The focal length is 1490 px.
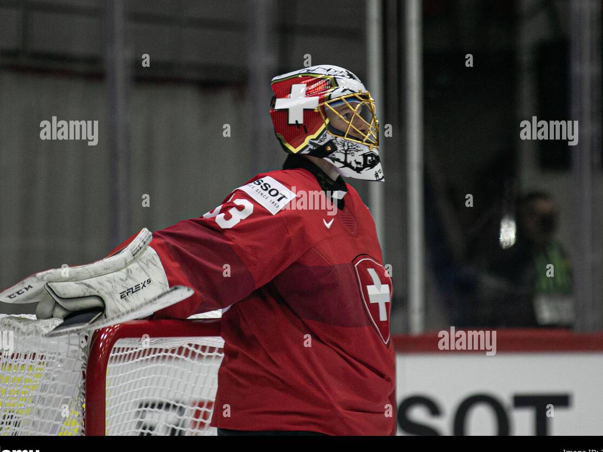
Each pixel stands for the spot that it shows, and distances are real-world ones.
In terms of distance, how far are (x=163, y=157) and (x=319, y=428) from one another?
18.9 ft

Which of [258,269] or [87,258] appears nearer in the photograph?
[258,269]

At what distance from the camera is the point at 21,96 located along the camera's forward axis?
28.1 feet

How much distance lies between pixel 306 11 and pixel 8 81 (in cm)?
179

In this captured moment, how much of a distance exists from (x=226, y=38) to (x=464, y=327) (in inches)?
86.4

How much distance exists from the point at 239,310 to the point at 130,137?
5.51 metres

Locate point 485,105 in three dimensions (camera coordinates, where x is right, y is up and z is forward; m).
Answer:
(1.12, 0.73, 9.05)

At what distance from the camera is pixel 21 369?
3773mm

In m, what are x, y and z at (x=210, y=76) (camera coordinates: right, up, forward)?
(-0.54, 0.89, 8.87)

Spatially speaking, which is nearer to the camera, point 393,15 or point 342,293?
point 342,293

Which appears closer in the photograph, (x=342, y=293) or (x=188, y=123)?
(x=342, y=293)

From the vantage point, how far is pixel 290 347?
123 inches

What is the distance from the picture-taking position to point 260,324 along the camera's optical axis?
3.15m

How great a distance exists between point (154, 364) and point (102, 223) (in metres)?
4.43

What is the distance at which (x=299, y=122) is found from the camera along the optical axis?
3.56 m

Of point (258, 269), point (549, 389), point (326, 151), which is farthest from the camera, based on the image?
point (549, 389)

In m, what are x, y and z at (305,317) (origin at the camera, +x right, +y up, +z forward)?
(0.01, -0.19, 3.15)

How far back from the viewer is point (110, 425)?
389 cm

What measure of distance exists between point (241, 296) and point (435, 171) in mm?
6058

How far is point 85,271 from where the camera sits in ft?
8.96

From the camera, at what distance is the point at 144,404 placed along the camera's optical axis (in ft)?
14.1

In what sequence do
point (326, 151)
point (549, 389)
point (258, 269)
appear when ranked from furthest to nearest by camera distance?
point (549, 389) → point (326, 151) → point (258, 269)

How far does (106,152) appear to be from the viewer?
28.2ft
